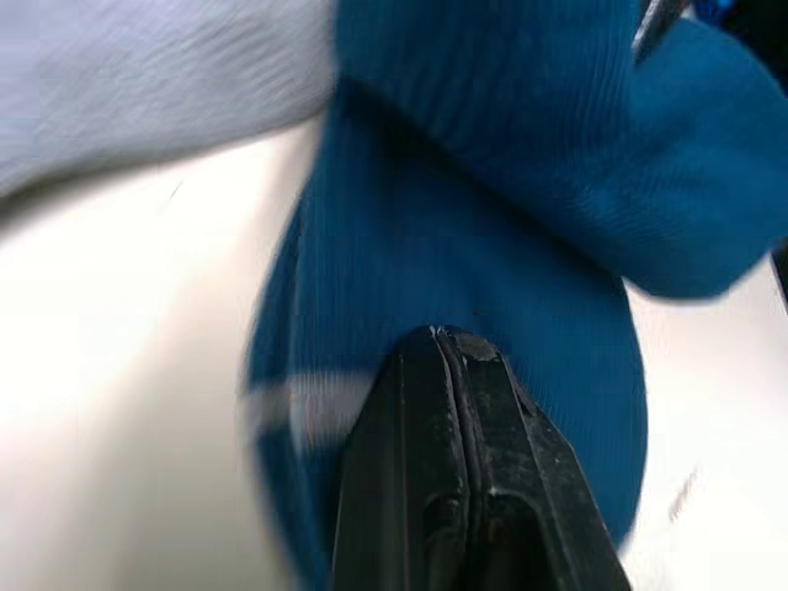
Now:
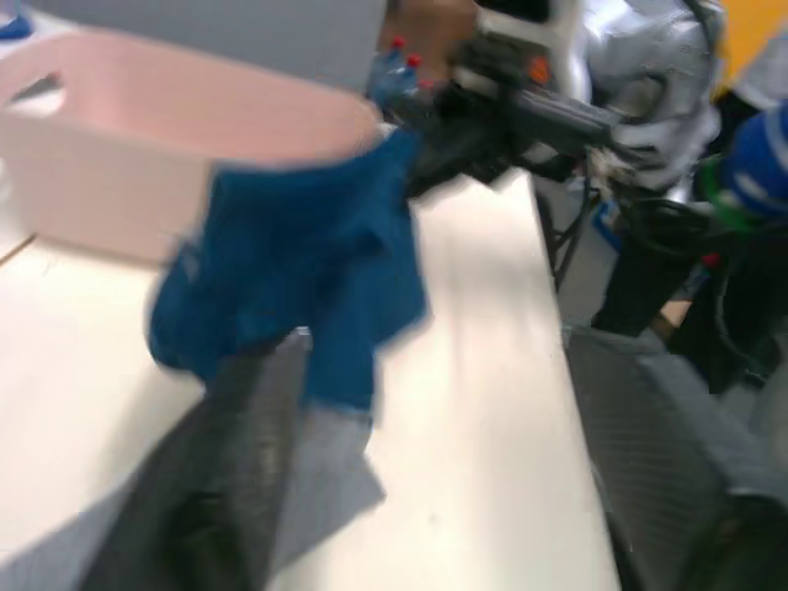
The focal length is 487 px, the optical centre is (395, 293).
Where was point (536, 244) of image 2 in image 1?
out of view
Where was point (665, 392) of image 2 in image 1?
on the gripper
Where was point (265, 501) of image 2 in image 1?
on the gripper
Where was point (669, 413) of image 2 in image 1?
on the gripper
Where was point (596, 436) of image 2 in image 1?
on the gripper
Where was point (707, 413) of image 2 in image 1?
on the gripper
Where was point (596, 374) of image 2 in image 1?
on the gripper
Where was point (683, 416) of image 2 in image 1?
on the gripper
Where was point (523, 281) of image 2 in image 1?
out of view
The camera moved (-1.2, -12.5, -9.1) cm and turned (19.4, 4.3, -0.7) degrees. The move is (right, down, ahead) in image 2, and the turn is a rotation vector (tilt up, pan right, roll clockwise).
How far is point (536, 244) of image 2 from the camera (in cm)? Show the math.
In image 1: out of view, so can't triangulate
Estimated depth: about 49.9 cm
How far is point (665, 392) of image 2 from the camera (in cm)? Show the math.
In image 1: it moves with the camera, so can't triangulate
Estimated depth: about 6.7 cm
